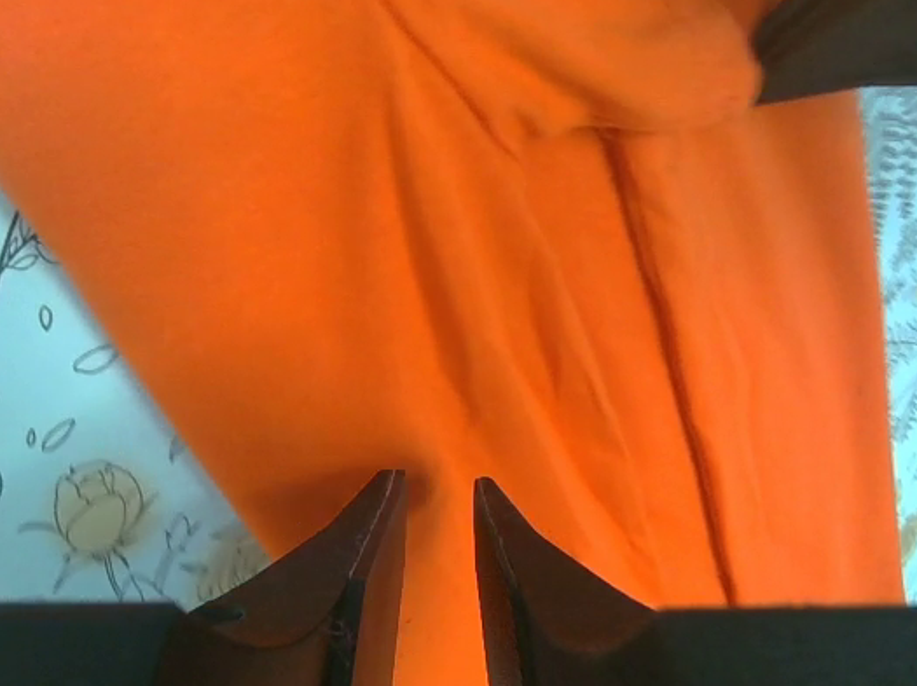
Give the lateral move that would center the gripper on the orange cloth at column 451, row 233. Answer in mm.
right: 4mm
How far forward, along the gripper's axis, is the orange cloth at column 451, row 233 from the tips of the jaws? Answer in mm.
43mm
